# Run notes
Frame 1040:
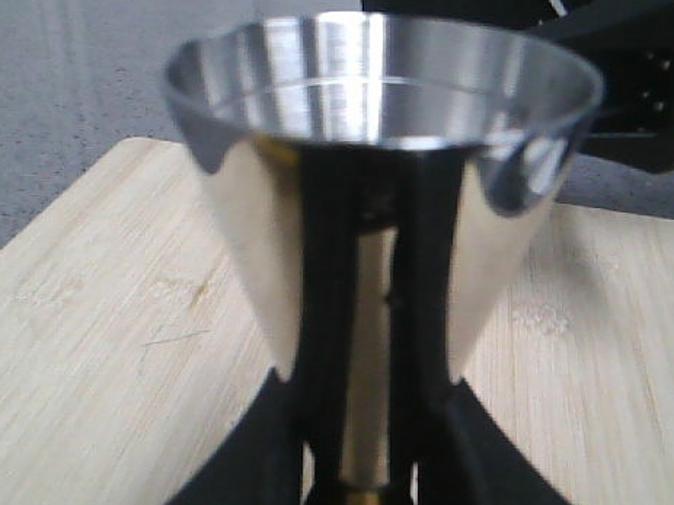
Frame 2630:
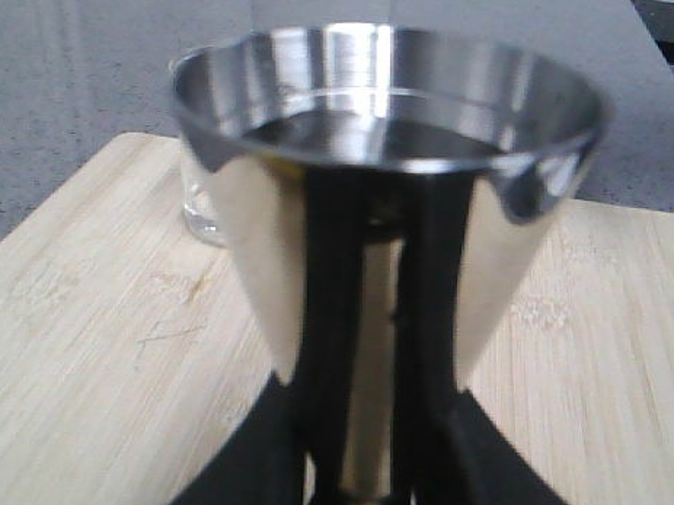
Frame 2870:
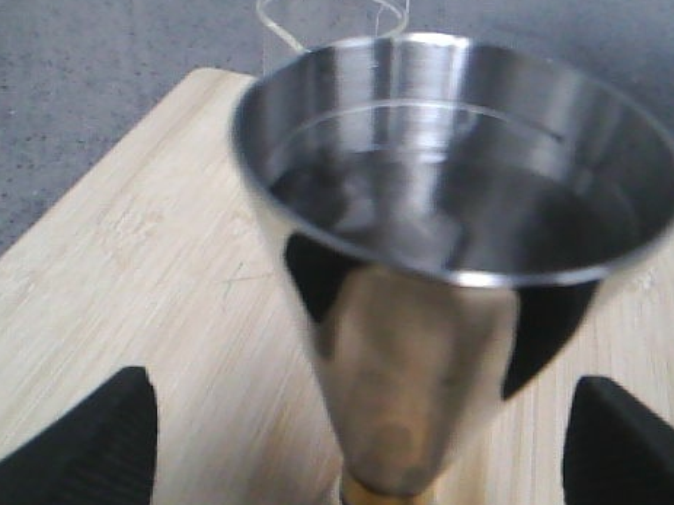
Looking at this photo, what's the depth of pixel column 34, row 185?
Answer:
280 millimetres
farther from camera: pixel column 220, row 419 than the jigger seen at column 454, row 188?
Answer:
Yes
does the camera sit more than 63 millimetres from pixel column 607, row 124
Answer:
Yes
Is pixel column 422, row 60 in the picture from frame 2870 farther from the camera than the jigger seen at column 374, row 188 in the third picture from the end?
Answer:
Yes
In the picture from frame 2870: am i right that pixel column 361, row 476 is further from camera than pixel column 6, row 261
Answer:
No
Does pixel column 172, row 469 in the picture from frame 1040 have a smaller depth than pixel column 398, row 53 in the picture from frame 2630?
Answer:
No
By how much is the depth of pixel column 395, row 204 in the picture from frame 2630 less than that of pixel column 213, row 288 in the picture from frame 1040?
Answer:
185 millimetres
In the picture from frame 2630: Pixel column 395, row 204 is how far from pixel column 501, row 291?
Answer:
22 millimetres
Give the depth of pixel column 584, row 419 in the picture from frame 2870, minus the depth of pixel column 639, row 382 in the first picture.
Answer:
-115 millimetres
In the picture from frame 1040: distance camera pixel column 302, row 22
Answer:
99 millimetres
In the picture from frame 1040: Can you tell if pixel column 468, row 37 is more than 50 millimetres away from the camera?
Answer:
Yes
